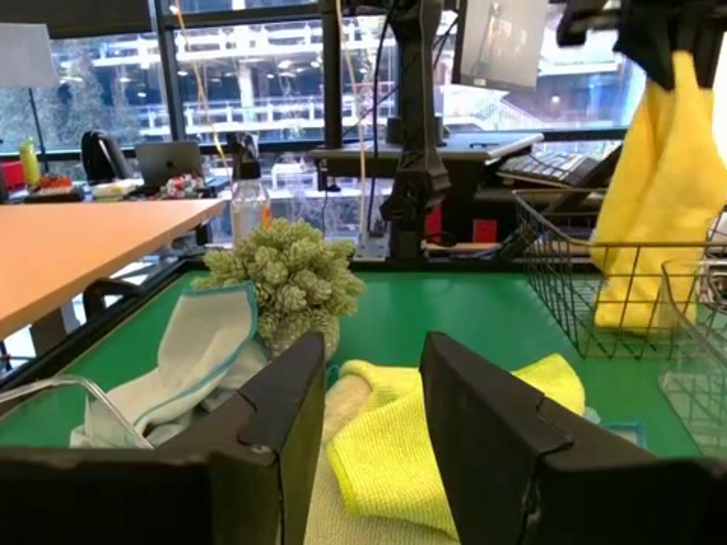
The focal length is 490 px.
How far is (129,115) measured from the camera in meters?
3.40

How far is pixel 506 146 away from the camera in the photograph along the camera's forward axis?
47.20 inches

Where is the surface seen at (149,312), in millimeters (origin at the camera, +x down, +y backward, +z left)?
(53, -623, 282)

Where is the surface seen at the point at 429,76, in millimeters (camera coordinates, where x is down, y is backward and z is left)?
(-273, -692, -90)

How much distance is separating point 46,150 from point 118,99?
0.68 m

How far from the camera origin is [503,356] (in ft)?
1.67

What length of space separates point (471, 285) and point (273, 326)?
0.37 m

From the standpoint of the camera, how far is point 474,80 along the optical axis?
1091mm

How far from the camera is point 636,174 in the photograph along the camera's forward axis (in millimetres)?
471

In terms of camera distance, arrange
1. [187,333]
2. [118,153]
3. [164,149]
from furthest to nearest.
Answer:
[118,153] → [164,149] → [187,333]

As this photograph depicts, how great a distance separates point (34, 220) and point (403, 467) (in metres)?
1.23

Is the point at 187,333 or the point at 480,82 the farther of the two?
the point at 480,82

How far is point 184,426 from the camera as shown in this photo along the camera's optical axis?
0.35 m

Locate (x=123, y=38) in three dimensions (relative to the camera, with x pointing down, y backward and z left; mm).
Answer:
(-1635, -3282, 1674)

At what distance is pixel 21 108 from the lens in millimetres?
3289

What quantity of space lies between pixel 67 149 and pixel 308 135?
5.820 feet

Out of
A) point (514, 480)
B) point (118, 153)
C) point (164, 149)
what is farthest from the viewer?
point (118, 153)

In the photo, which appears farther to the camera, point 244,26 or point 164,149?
point 244,26

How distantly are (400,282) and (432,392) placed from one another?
0.62m

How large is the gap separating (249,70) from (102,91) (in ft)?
3.51

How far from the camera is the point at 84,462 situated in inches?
1.36

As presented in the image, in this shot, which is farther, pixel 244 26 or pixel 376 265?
pixel 244 26

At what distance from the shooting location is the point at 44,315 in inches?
25.14
